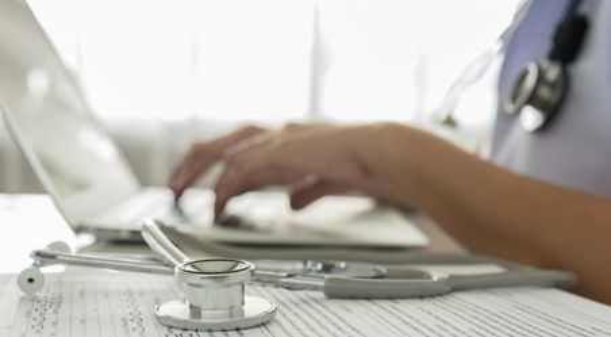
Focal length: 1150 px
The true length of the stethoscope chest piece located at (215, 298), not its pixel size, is 4.6 centimeters.
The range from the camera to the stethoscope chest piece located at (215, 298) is 45.5 centimeters.
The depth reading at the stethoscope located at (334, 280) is 49.6 centimeters.
